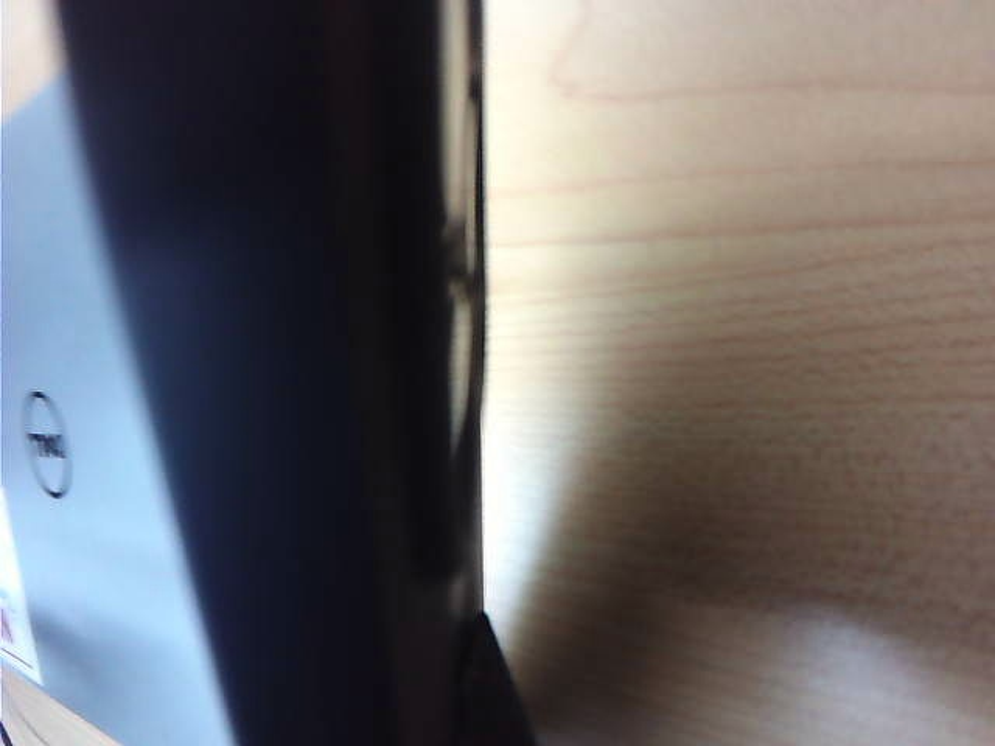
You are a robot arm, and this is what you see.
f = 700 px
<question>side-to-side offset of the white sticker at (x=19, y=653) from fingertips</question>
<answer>22.6 cm left</answer>
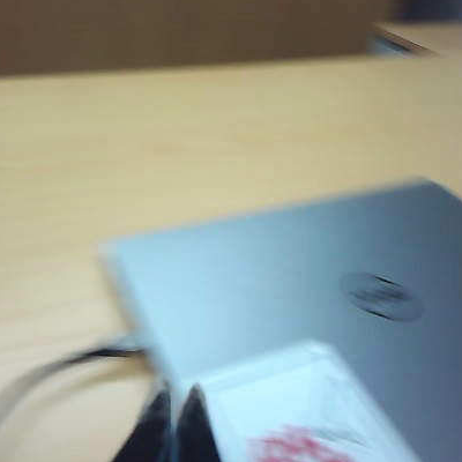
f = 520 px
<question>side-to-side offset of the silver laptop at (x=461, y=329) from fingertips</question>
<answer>15.9 cm right</answer>
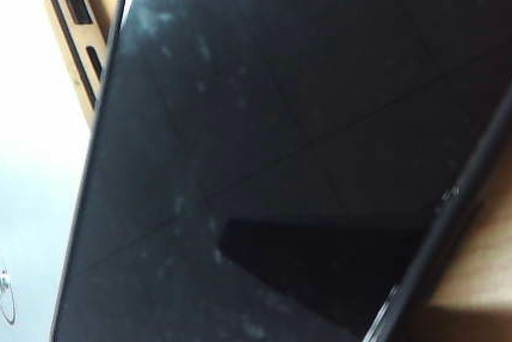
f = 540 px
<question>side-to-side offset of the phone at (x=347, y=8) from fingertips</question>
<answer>2.6 cm right</answer>
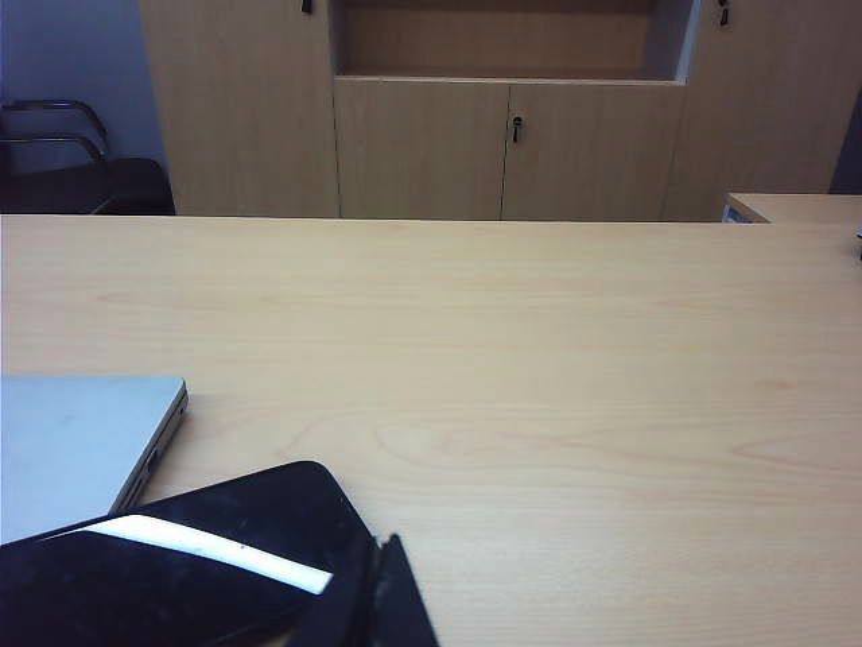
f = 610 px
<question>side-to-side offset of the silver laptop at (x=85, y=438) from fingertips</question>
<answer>18.3 cm left</answer>
